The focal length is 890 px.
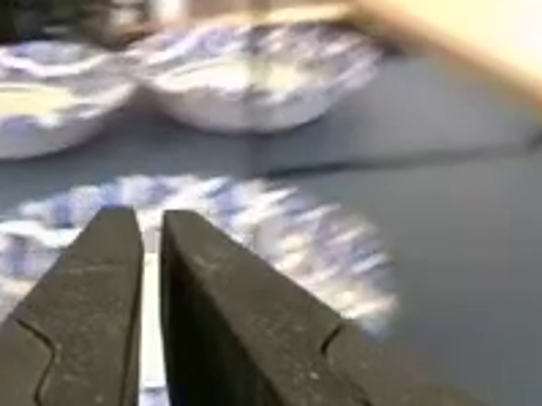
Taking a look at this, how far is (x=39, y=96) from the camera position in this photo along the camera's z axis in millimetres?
659

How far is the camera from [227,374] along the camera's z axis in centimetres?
7.5

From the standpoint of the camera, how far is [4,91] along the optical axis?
66.6 centimetres

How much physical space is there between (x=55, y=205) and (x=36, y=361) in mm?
418

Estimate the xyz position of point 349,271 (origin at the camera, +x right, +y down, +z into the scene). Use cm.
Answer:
(3.1, 2.8, 40.1)

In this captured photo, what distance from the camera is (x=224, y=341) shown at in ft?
0.246

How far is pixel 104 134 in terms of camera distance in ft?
2.039

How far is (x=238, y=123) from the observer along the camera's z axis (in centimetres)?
63.3

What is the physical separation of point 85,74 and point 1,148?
12.5 cm

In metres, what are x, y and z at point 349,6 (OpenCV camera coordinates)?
(0.034, -0.091, 0.417)

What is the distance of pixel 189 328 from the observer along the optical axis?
8.5cm

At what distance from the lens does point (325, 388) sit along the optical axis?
6.7 centimetres

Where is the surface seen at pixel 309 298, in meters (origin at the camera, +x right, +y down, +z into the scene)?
(0.003, 0.008, 0.083)

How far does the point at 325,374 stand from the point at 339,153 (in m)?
0.544

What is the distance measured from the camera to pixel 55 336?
0.071 meters
